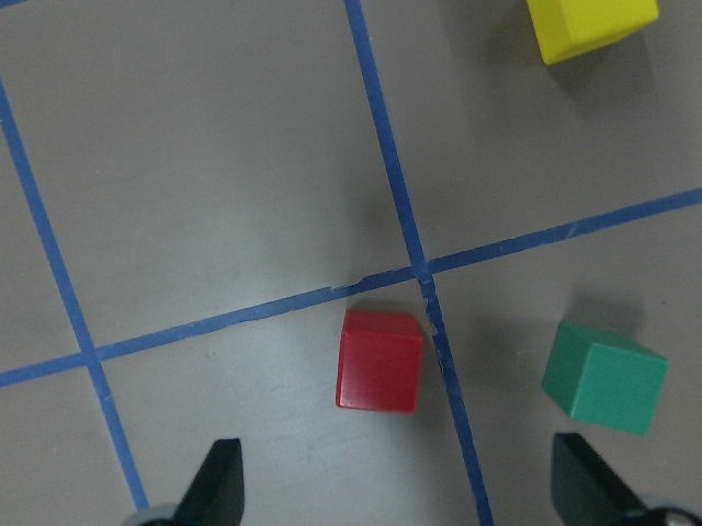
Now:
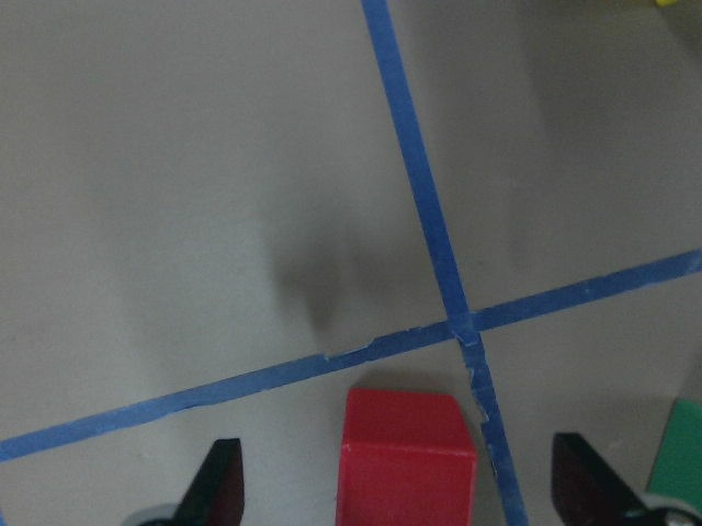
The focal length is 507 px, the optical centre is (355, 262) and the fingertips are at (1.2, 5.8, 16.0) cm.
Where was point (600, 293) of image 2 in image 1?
[510, 249]
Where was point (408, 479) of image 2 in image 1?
[381, 354]
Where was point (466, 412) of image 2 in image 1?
[423, 328]
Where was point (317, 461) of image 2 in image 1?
[323, 360]
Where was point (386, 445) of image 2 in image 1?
[368, 332]
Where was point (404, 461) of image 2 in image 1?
[379, 342]
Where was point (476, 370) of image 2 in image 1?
[429, 300]
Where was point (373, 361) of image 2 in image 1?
[362, 292]
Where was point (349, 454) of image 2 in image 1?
[345, 339]
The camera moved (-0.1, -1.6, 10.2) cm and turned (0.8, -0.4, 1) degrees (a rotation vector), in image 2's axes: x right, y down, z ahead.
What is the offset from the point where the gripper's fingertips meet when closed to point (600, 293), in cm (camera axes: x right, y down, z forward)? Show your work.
In image 1: (510, 249)
Lens distortion: small
Corrected for the turn = (510, 249) rotated by (-0.8, 0.4, -1) degrees = (514, 253)
Parallax in x = 514 - 600 = -86 px
Pixels from centre = 514 - 355 = 159 px
Depth = (focal length * move right - pixels from centre * move ahead) / parallax = (507 * (-0.1) - 159 * 10.2) / (-86) = (-50.7 - 1621.8) / (-86) = -1672.5 / (-86) = 19.4 cm
Right of the camera = (x - centre x) * depth / focal length = (600 - 355) * 19.4 / 507 = 9.4 cm
Down from the camera = (y - centre y) * depth / focal length = (293 - 262) * 19.4 / 507 = 1.2 cm
From the fingertips = (right, down, depth) - fingertips = (9.4, 1.2, 19.4) - (1.2, 5.8, 16.0) = (8.2, -4.6, 3.4) cm
Is that point where the fingertips would close? no
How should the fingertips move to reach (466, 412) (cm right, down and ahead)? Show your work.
In image 1: (423, 328)
Lens distortion: small
Corrected for the turn = (423, 328) rotated by (-0.8, 0.4, -1) degrees = (428, 334)
Parallax in y = 334 - 412 = -78 px
Pixels from centre = 334 - 262 = 72 px
Depth = (focal length * move down - pixels from centre * move ahead) / parallax = (507 * (-1.6) - 72 * 10.2) / (-78) = (-811.2 - 734.4) / (-78) = -1545.6 / (-78) = 19.8 cm
Right of the camera = (x - centre x) * depth / focal length = (466 - 355) * 19.8 / 507 = 4.3 cm
Down from the camera = (y - centre y) * depth / focal length = (412 - 262) * 19.8 / 507 = 5.9 cm
From the fingertips = (right, down, depth) - fingertips = (4.3, 5.9, 19.8) - (1.2, 5.8, 16.0) = (3.1, 0.1, 3.8) cm
Is that point where the fingertips would close? no
